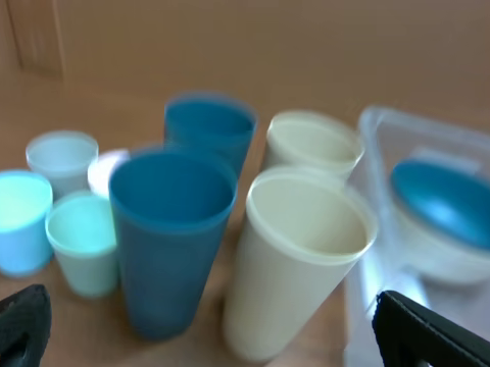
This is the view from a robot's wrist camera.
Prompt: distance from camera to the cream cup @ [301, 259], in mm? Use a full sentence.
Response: The distance from the camera to the cream cup @ [301, 259] is 207 mm.

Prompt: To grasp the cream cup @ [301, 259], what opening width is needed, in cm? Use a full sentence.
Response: The cream cup @ [301, 259] is roughly 7.6 cm across.

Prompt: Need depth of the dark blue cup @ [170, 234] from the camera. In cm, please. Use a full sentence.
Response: From the viewpoint of this photo, the dark blue cup @ [170, 234] is 20.8 cm away.

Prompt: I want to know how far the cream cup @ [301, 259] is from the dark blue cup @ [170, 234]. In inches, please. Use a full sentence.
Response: The cream cup @ [301, 259] and the dark blue cup @ [170, 234] sit about 3.3 in from each other.

